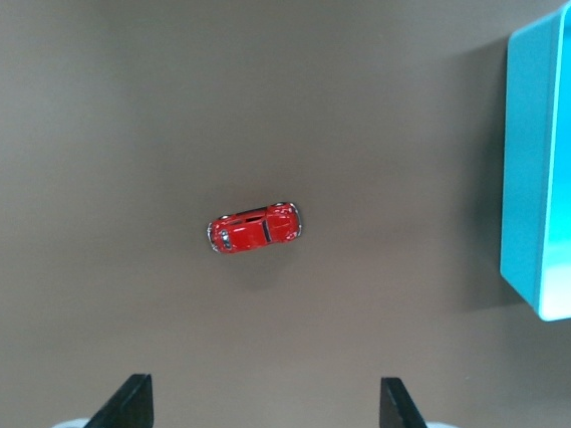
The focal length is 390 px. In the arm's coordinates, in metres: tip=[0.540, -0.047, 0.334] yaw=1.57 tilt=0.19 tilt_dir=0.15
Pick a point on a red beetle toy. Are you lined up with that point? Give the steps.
Red beetle toy: at (254, 228)
Going straight down, the gripper lands at: (275, 216)
Offset right in the picture ≈ -0.025 m
Offset up in the picture ≈ -0.013 m
Picture right, in the arm's axes = (cos(yaw), sin(yaw)) = (cos(1.57), sin(1.57)) = (0.001, 1.000)
Picture up, in the arm's axes = (-sin(yaw), cos(yaw)) = (-1.000, 0.001)
Move = offset right × picture right + offset up × picture up = -0.025 × (0.001, 1.000) + (-0.013) × (-1.000, 0.001) = (0.013, -0.025) m
Target = tip + move = (0.540, -0.047) + (0.013, -0.025) = (0.553, -0.072) m
Distance to move = √(0.013² + (-0.025)²) = 0.028 m
Lined up (within 0.02 m)? 0.028 ≥ 0.02, so no
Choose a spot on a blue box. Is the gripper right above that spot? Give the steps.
Blue box: at (530, 170)
Going straight down, the gripper lands at: (275, 216)
Offset right in the picture ≈ 0.272 m
Offset up in the picture ≈ 0.055 m
Picture right, in the arm's axes = (cos(yaw), sin(yaw)) = (cos(1.57), sin(1.57)) = (0.001, 1.000)
Picture up, in the arm's axes = (-sin(yaw), cos(yaw)) = (-1.000, 0.001)
Move = offset right × picture right + offset up × picture up = 0.272 × (0.001, 1.000) + 0.055 × (-1.000, 0.001) = (-0.055, 0.272) m
Target = tip + move = (0.540, -0.047) + (-0.055, 0.272) = (0.485, 0.225) m
Distance to move = √((-0.055)² + 0.272²) = 0.278 m
Lined up (within 0.02 m)? 0.278 ≥ 0.02, so no
